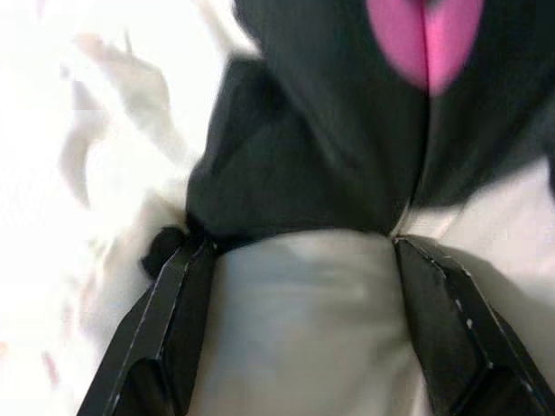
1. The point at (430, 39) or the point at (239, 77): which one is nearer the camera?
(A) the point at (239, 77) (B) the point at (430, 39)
(B)
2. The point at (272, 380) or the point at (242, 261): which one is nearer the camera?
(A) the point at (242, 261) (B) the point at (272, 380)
(B)
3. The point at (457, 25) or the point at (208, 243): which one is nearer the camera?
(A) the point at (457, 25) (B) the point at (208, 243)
(A)
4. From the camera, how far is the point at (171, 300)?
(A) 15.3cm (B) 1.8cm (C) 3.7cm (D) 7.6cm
(D)
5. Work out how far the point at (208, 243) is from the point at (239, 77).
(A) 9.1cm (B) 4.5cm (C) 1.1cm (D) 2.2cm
(B)
